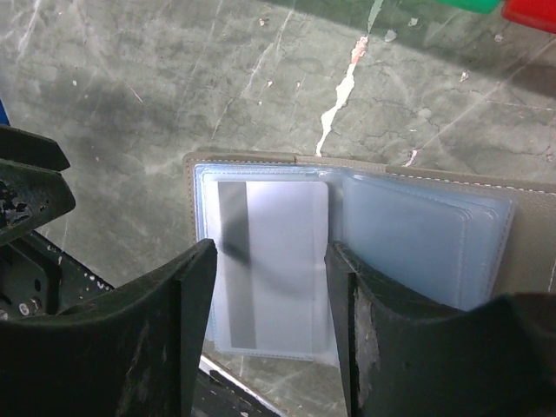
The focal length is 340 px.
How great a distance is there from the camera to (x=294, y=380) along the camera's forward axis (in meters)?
0.186

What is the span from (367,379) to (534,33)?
0.120m

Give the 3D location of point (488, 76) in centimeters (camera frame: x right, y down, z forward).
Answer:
(7.1, -4.6, 11.8)

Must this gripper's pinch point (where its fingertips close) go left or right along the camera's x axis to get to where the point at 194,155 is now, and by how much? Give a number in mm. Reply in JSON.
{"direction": "left", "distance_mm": 43}

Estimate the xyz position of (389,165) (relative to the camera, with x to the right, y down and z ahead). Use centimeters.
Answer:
(4.3, -1.6, 13.9)

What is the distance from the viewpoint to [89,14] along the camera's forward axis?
17.9 cm

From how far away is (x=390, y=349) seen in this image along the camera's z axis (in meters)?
0.060

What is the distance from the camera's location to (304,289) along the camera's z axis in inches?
6.20

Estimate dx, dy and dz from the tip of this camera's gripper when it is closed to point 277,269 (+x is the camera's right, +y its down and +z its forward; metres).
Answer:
(0.000, 0.012, 0.008)

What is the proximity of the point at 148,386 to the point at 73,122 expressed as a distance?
0.187m

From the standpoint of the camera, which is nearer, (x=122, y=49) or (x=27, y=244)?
(x=122, y=49)

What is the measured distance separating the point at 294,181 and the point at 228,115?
48mm

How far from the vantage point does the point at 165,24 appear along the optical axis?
0.535ft

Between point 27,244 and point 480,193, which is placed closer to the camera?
point 480,193

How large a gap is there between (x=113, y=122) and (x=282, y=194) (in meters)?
0.114

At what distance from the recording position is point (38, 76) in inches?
8.13

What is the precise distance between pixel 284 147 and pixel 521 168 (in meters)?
0.092

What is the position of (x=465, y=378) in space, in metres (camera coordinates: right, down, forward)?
(0.022, 0.021, 0.041)

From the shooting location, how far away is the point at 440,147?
0.130 m

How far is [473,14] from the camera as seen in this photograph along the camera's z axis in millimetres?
116

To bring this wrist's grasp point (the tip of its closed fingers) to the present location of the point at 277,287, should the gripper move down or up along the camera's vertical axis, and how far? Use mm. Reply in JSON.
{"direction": "down", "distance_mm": 21}

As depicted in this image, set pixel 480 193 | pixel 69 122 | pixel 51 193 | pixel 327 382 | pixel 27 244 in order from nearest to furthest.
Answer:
pixel 51 193 < pixel 480 193 < pixel 327 382 < pixel 69 122 < pixel 27 244

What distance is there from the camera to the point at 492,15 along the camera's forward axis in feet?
0.373

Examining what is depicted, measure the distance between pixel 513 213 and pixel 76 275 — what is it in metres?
0.264

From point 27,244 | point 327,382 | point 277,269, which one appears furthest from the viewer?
point 27,244

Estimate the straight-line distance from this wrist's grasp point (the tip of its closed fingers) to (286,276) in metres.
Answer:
0.018

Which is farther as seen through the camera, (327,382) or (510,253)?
(327,382)
